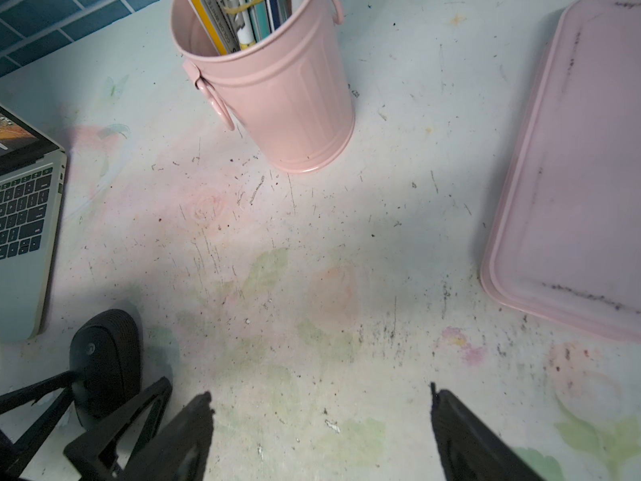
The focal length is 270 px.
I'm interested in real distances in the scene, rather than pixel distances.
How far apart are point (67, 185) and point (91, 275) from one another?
0.130m

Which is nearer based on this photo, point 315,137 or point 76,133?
point 315,137

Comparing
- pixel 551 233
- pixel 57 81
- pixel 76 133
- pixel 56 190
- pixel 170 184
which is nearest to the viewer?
pixel 551 233

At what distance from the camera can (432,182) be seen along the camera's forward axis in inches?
8.50

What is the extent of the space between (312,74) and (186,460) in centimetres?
18.1

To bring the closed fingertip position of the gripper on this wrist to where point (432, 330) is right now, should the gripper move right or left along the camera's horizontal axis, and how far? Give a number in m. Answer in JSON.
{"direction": "right", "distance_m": 0.079}

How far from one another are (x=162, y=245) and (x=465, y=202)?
28.1 centimetres

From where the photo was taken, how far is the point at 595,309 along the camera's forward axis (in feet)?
0.479

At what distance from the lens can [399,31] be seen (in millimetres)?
259

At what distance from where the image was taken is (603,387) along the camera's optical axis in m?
0.158

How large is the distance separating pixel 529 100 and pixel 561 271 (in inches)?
5.22

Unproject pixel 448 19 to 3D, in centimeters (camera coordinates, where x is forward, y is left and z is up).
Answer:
(24.9, -11.3, 18.3)

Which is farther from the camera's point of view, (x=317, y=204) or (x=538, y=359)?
(x=317, y=204)

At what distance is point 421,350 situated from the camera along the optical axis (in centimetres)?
18.9

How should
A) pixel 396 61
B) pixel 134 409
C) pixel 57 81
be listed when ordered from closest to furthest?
pixel 134 409
pixel 396 61
pixel 57 81

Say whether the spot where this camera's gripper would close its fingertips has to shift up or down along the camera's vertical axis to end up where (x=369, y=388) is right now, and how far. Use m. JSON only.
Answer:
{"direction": "down", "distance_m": 0.045}

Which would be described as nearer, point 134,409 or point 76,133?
point 134,409

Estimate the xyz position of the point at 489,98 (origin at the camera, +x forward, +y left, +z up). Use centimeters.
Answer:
(22.1, -13.4, 10.5)

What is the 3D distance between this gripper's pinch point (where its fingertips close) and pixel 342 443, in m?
0.124

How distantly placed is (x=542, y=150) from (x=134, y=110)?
418 mm

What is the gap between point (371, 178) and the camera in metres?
0.230

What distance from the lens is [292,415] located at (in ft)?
0.657

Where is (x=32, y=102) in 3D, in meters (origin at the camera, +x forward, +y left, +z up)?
(0.404, 0.434, 0.193)

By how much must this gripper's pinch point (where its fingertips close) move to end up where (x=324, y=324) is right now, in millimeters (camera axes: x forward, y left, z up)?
(117, -4, -8)

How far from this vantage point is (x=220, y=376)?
0.223 metres

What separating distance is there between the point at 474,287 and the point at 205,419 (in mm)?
180

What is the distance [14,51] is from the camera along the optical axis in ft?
1.454
